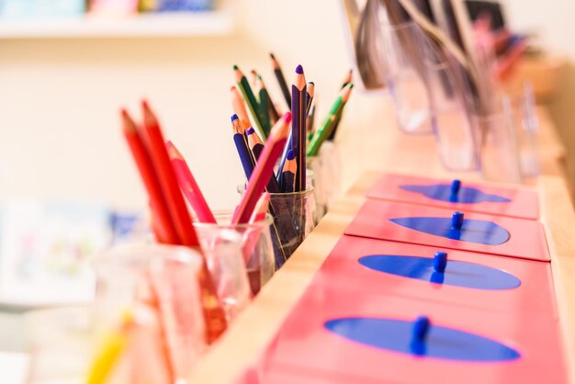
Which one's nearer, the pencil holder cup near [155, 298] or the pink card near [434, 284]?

The pencil holder cup.

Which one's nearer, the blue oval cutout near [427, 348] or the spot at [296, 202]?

The blue oval cutout near [427, 348].

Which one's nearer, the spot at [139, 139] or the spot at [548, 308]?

The spot at [139, 139].

